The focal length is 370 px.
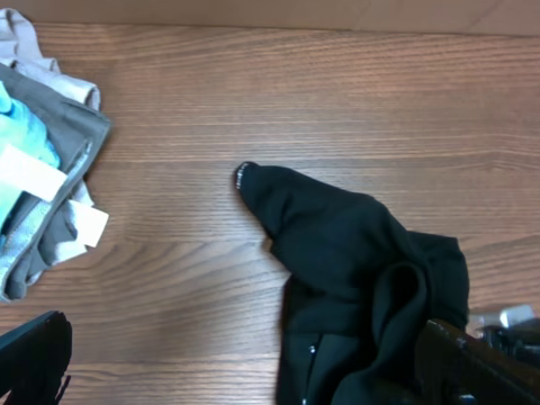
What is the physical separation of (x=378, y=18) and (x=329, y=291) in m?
0.317

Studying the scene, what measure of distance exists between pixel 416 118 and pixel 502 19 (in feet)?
0.497

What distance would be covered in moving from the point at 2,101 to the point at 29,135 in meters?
0.036

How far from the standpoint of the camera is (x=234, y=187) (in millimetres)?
409

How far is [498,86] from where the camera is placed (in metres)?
0.477

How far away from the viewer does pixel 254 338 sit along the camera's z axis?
1.281 ft

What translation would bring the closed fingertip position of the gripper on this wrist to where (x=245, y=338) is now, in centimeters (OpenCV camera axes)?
(-1.9, 11.1, 29.4)

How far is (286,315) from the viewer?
0.393 metres

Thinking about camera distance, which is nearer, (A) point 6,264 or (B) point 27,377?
(B) point 27,377

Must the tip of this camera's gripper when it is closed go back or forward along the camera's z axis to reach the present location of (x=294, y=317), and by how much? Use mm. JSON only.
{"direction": "forward", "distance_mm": 263}

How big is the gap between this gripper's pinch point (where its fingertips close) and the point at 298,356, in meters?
0.281

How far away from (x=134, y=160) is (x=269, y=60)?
0.197 meters

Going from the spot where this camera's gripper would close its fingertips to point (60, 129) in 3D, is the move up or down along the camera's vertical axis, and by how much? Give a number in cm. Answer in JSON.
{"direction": "up", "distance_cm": 9.8}

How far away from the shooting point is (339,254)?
1.196 ft

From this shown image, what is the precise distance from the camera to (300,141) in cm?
42.8

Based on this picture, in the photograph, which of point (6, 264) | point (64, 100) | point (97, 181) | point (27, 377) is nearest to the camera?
point (27, 377)

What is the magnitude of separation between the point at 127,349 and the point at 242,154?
242 millimetres

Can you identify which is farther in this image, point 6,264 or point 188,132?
point 188,132

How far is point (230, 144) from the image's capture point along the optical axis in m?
0.415

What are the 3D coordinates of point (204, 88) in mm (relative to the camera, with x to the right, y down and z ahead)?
(-77, -132, 419)

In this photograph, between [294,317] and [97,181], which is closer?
[294,317]

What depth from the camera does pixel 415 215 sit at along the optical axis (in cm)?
43.7

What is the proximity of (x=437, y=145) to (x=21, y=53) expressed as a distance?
19.23 inches

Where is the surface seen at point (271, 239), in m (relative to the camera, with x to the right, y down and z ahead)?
(0.001, 0.040, 0.404)

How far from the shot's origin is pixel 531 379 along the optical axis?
66 mm

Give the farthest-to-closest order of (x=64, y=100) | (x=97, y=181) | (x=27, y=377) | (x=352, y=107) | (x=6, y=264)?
(x=352, y=107), (x=97, y=181), (x=64, y=100), (x=6, y=264), (x=27, y=377)

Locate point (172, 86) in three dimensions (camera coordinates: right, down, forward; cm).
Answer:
(-11.2, -13.4, 41.4)
